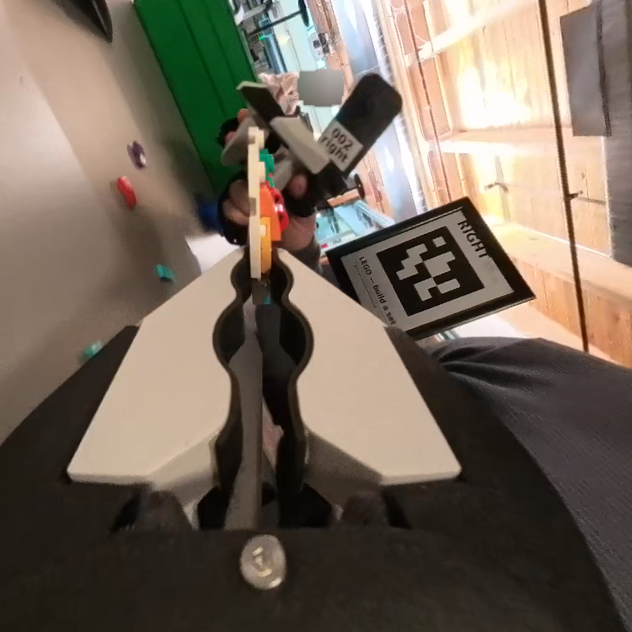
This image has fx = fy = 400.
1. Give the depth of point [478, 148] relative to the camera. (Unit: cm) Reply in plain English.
The distance from the camera to point [478, 148] is 480.4cm.
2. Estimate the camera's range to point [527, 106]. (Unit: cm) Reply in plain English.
In this image, the depth of point [527, 106] is roughly 434.7cm.
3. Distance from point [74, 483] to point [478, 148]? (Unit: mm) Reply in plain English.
Going straight from point [478, 148] to point [74, 483] covers 5485mm.
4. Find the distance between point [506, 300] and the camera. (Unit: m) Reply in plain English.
In camera coordinates, point [506, 300] has a depth of 0.774m.
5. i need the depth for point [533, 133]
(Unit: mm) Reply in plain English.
The estimated depth of point [533, 133] from the camera is 4161mm.
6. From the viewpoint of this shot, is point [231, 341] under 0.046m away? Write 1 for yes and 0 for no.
0
